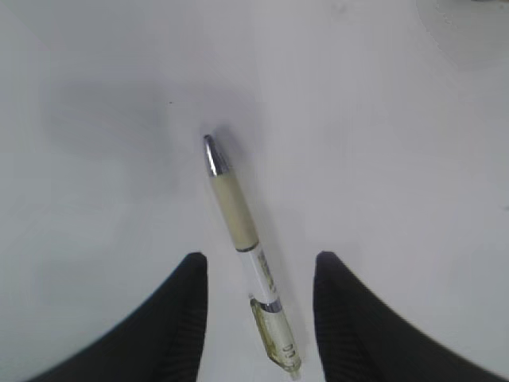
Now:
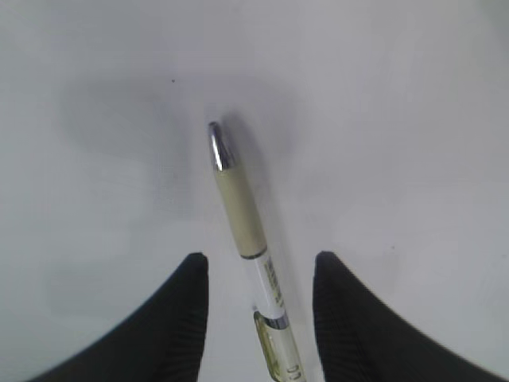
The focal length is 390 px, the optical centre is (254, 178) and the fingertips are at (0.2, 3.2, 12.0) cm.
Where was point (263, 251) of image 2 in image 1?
[256, 244]
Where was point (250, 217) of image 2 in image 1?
[243, 215]
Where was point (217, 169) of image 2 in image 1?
[212, 175]
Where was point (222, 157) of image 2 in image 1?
[216, 164]
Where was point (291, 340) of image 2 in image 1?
[284, 321]
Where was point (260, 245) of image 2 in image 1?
[253, 239]
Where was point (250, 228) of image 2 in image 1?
[244, 224]
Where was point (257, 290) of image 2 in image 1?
[252, 279]
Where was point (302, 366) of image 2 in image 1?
[296, 345]
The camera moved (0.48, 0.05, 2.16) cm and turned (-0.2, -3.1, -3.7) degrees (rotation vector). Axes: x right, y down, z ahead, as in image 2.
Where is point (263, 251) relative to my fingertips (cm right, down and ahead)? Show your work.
In image 1: (256, 244)
Lens distortion: small
With the camera's turn undone = (256, 244) rotated by (0.2, 3.1, 3.7) degrees = (273, 243)
Shift in x = 273 - 263 = 10 px
Pixels from centre = 273 - 254 = 19 px
Depth = (focal length · move right - pixels from centre · move ahead) / shift = (390 · 0.48 - 19 · 2.16) / 10 = (187.2 - 41.04) / 10 = 146.16 / 10 = 14.6 cm
Right of the camera = (x - centre x) · depth / focal length = (263 - 254) · 14.6 / 390 = 0.3 cm
Down from the camera = (y - centre y) · depth / focal length = (251 - 178) · 14.6 / 390 = 2.7 cm
From the fingertips = (right, down, depth) - fingertips = (0.3, 2.7, 14.6) - (0.2, 3.2, 12.0) = (0.1, -0.5, 2.6) cm
Would closing now pinch that exact spot? no
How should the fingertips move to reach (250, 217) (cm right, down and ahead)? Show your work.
In image 1: (243, 215)
Lens distortion: small
With the camera's turn undone = (243, 215) rotated by (0.2, 3.1, 3.7) degrees = (262, 214)
Shift in x = 262 - 250 = 12 px
Pixels from centre = 262 - 254 = 8 px
Depth = (focal length · move right - pixels from centre · move ahead) / shift = (390 · 0.48 - 8 · 2.16) / 12 = (187.2 - 17.28) / 12 = 169.92 / 12 = 14.2 cm
Right of the camera = (x - centre x) · depth / focal length = (250 - 254) · 14.2 / 390 = -0.1 cm
Down from the camera = (y - centre y) · depth / focal length = (217 - 178) · 14.2 / 390 = 1.4 cm
From the fingertips = (right, down, depth) - fingertips = (-0.1, 1.4, 14.2) - (0.2, 3.2, 12.0) = (-0.3, -1.8, 2.2) cm
Would closing now pinch that exact spot? no
